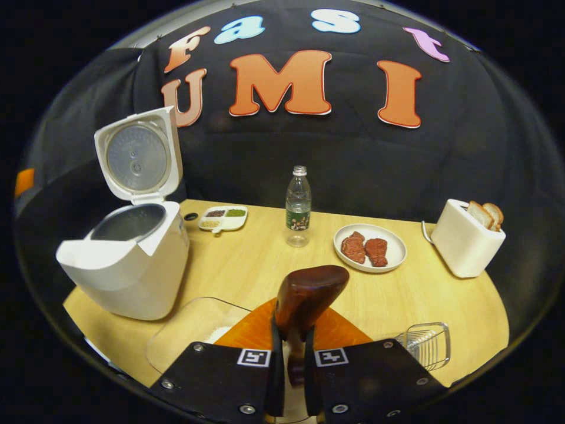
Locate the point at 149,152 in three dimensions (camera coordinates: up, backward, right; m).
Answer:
(0.149, -0.315, -0.290)

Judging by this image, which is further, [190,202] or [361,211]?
[190,202]

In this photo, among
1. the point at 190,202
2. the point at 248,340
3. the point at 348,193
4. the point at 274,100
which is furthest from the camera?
the point at 190,202

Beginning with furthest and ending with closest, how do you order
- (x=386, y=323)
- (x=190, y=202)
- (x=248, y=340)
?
(x=190, y=202) → (x=386, y=323) → (x=248, y=340)

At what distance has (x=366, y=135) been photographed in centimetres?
53.1

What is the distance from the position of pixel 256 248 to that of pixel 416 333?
1.445 feet

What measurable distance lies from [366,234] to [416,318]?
12.60 inches

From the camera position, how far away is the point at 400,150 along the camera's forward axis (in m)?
0.53

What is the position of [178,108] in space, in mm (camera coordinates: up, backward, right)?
(500, -594, -450)

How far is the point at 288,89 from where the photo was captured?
497mm

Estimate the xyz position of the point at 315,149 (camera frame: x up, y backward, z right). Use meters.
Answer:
(0.239, -0.598, 0.109)

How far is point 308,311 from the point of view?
0.08 metres

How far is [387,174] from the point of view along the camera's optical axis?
1.907 feet

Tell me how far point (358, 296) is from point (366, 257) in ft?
0.47

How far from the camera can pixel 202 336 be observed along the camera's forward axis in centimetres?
23.2

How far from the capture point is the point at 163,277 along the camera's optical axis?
258mm

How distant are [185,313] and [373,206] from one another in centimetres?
70.2

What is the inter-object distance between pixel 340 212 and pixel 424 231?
1.099 ft

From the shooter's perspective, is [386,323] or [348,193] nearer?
[386,323]

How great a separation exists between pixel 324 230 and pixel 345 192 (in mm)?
198

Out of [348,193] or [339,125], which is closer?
[339,125]

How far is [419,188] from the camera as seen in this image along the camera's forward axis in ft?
1.88

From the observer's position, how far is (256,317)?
0.336ft
